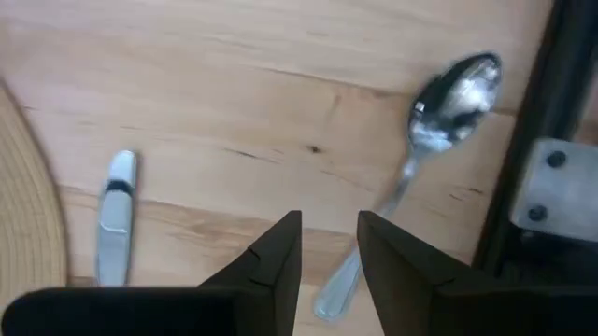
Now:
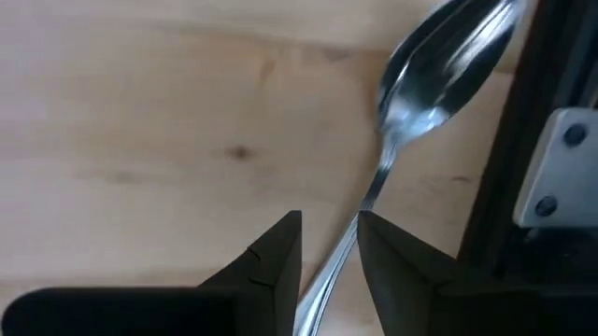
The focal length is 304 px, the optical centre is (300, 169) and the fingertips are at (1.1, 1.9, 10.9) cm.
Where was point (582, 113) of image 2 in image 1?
[560, 143]
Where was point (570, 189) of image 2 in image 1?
[557, 202]
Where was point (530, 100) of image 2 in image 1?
[524, 134]
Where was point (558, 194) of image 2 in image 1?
[547, 205]
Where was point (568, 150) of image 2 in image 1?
[552, 171]
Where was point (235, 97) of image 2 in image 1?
[315, 115]
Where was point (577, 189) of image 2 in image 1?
[565, 203]
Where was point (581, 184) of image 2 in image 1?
[568, 200]
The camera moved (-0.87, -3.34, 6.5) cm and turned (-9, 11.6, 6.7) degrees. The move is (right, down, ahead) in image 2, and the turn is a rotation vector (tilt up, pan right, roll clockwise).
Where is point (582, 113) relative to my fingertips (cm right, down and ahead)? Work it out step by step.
In image 1: (560, 143)
Lens distortion: small
Without the rotation = (560, 143) rotated by (9, -11.6, -6.7) degrees = (467, 77)
Disparity in x = 467 - 582 = -115 px
Pixels from centre = 467 - 300 = 167 px
Depth = (focal length * move right - pixels from centre * move ahead) / disparity = (304 * (-0.87) - 167 * 6.5) / (-115) = (-264.48 - 1085.5) / (-115) = -1349.98 / (-115) = 11.7 cm
Right of the camera: about 11.0 cm
Down from the camera: about -2.2 cm
Offset = (right, down, depth) - fingertips = (11.0, -2.2, 11.7) - (1.1, 1.9, 10.9) = (9.9, -4.1, 0.8) cm
Between the fingers? no
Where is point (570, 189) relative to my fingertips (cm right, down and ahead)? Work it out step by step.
In image 1: (557, 202)
Lens distortion: small
Without the rotation = (557, 202) rotated by (9, -11.6, -6.7) degrees = (466, 130)
Disparity in x = 466 - 570 = -104 px
Pixels from centre = 466 - 300 = 166 px
Depth = (focal length * move right - pixels from centre * move ahead) / disparity = (304 * (-0.87) - 166 * 6.5) / (-104) = (-264.48 - 1079) / (-104) = -1343.48 / (-104) = 12.9 cm
Right of the camera: about 11.6 cm
Down from the camera: about 0.8 cm
Offset = (right, down, depth) - fingertips = (11.6, 0.8, 12.9) - (1.1, 1.9, 10.9) = (10.5, -1.1, 2.0) cm
Between the fingers? no
